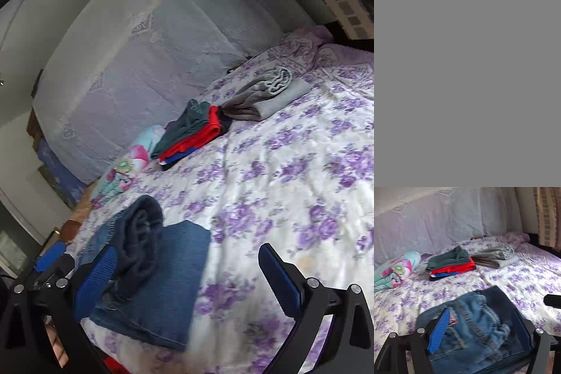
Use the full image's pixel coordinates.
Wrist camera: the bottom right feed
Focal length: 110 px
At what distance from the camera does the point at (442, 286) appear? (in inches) 17.6
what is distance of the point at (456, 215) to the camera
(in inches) 30.0
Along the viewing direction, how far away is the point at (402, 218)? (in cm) 68.4
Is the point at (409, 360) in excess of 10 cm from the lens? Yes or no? Yes.
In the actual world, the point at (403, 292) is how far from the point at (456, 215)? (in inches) 28.0
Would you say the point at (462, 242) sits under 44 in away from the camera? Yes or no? Yes.
